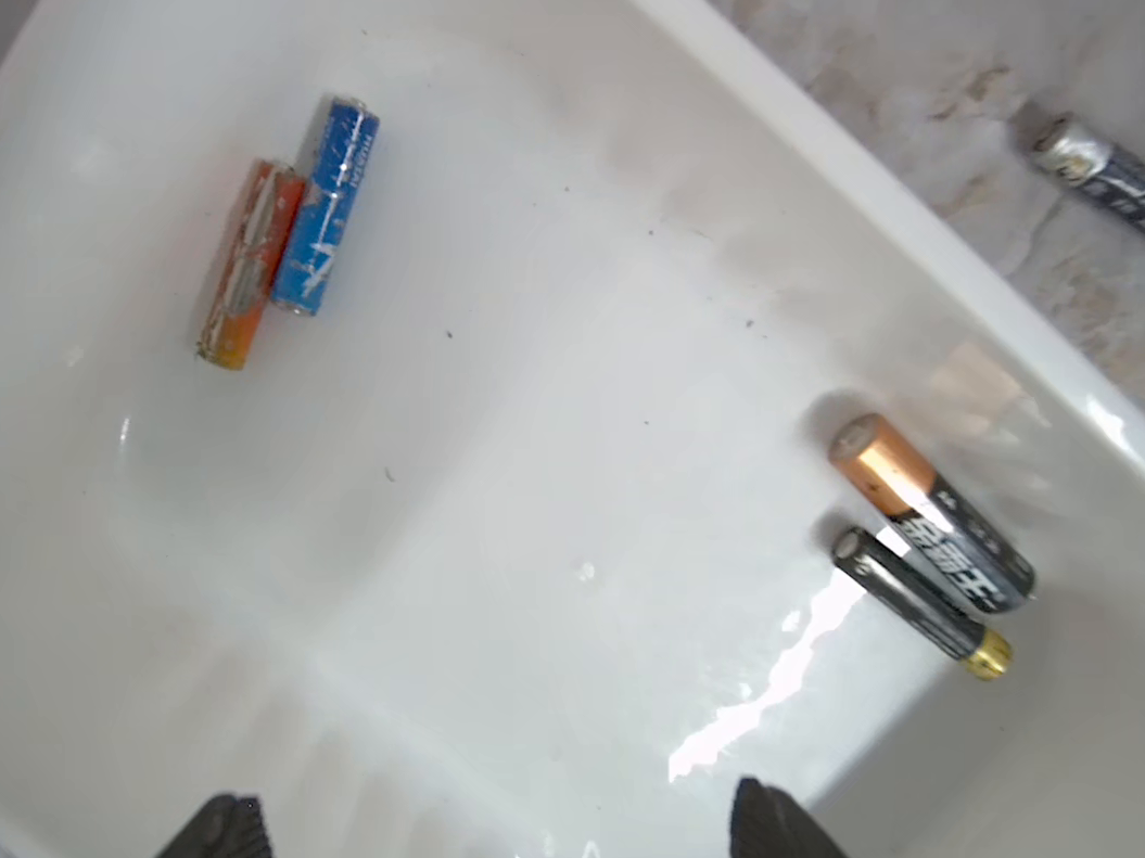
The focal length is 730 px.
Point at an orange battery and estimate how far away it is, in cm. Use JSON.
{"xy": [270, 201], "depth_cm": 15.6}
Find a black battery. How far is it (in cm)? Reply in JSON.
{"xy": [1067, 151], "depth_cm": 14.4}
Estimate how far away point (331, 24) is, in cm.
15.4
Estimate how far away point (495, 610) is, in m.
0.177
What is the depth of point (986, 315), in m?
0.096
